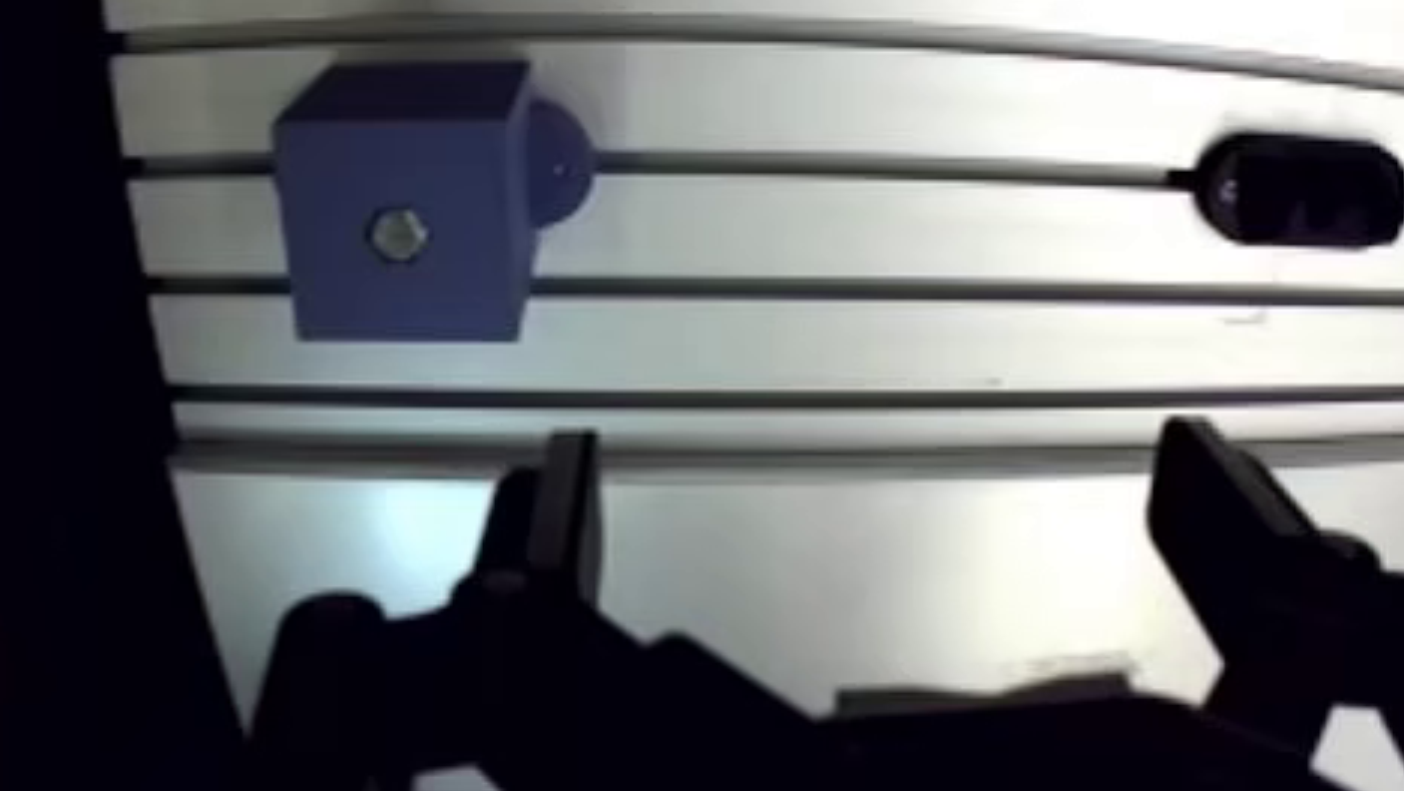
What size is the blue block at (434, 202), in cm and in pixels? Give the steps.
Physical span ≈ 9.4 cm
Edge pixels: (434, 64), (434, 340)
Apparent span = 340 - 64 = 276 px
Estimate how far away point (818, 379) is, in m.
0.46
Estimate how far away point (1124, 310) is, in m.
0.45
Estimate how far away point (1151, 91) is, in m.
0.41
